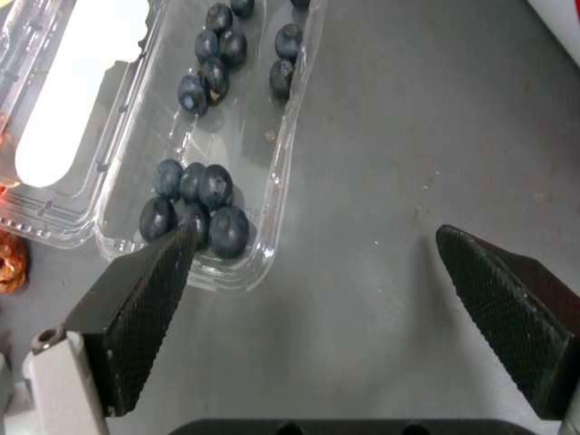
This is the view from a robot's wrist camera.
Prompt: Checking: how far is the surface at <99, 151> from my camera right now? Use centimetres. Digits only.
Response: 20.8

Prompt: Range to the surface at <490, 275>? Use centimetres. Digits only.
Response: 9.0

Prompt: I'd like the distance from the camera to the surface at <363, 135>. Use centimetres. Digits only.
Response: 16.2

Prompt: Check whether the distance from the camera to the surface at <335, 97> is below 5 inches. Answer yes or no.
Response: no

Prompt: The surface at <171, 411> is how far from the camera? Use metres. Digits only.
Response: 0.148

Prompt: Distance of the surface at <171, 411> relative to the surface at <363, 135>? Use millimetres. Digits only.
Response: 148

